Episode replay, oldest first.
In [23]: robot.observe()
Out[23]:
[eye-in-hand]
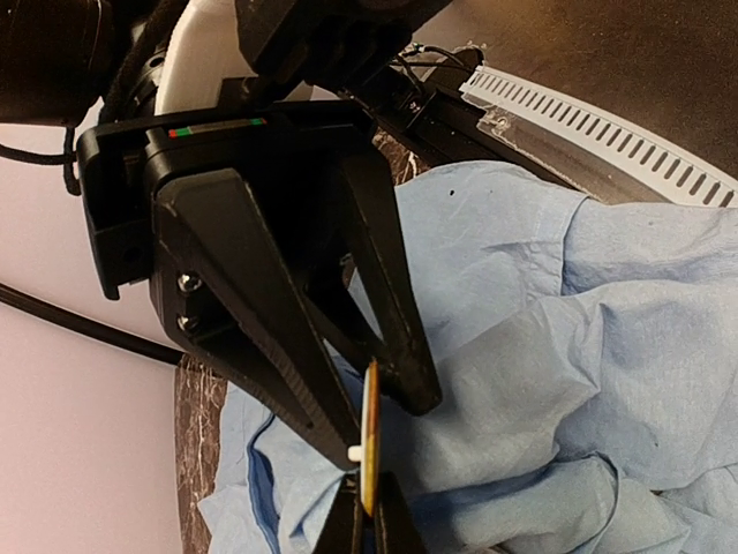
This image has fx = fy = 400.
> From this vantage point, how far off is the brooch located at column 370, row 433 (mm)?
83 millimetres
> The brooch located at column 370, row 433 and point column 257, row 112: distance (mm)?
93 millimetres
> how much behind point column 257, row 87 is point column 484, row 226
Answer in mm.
182 millimetres
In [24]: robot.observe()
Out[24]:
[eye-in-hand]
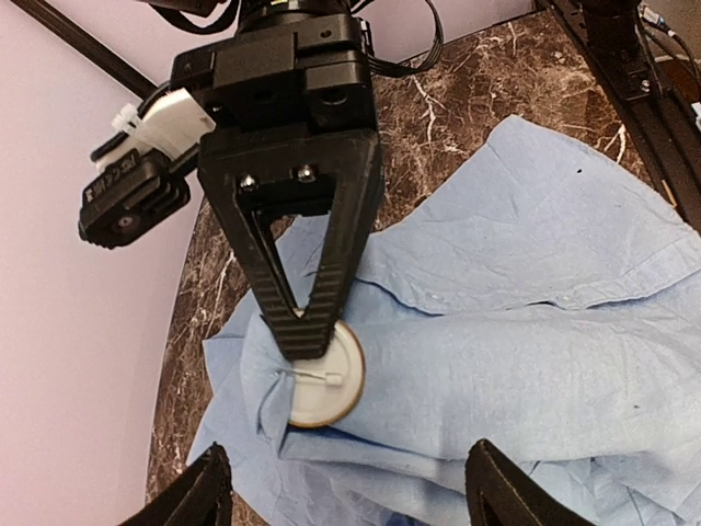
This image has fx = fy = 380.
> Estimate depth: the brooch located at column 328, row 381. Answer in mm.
124 millimetres
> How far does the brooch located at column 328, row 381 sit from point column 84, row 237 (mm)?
127 millimetres
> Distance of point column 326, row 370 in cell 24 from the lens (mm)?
127 millimetres
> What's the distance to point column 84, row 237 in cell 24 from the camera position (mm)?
146 millimetres
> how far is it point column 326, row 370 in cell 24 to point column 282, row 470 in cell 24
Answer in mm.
294 millimetres
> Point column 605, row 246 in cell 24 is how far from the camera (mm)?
259 millimetres
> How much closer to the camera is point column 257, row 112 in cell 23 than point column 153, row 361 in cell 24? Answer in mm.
489 millimetres
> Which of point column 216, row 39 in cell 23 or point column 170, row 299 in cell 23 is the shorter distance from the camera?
point column 216, row 39 in cell 23
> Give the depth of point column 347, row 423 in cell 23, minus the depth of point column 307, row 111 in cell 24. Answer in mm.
-28 millimetres
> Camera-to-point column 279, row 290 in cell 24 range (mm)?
128 millimetres
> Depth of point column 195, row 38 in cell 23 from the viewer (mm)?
79 millimetres
